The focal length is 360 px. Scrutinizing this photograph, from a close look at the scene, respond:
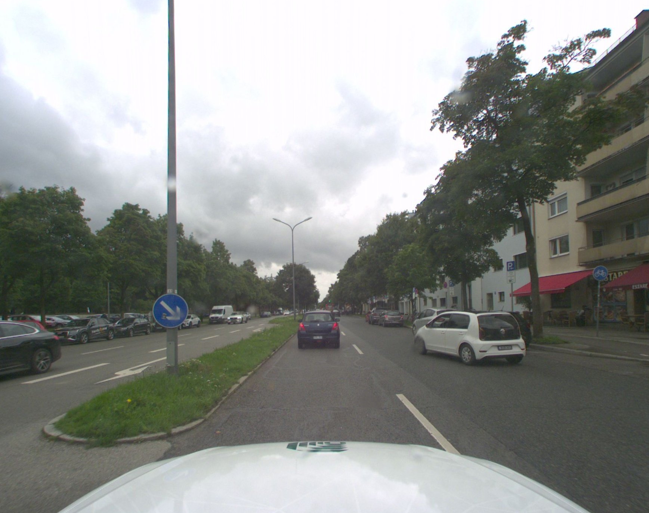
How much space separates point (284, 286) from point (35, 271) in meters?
35.2

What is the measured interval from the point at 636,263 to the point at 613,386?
1634 centimetres

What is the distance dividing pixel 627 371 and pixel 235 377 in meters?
9.18

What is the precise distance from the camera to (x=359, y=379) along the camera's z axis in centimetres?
754

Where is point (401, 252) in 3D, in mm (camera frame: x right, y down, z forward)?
(6934, -230, 33562)

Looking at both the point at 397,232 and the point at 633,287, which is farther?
the point at 397,232

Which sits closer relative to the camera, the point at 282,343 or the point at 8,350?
the point at 8,350

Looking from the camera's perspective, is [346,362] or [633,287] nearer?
[346,362]

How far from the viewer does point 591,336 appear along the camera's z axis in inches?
612

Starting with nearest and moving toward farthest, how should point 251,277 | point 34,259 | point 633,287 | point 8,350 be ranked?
point 8,350 < point 633,287 < point 34,259 < point 251,277

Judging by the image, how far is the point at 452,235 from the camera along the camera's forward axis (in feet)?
67.2

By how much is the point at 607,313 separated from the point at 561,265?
4.63m

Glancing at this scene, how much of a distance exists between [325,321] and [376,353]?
2.37m

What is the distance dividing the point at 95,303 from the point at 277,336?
7112 centimetres

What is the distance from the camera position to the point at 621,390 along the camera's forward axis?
21.6 ft

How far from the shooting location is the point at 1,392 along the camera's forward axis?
6.73 m

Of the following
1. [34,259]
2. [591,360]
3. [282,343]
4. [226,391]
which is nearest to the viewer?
[226,391]

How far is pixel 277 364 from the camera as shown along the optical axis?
9.87 meters

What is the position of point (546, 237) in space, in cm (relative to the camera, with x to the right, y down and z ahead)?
(1573, -122, 2678)

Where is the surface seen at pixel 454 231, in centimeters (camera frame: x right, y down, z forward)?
(703, -123, 2032)

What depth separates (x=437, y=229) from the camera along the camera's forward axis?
23519 mm

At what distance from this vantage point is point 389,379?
300 inches

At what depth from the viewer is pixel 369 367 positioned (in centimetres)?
910
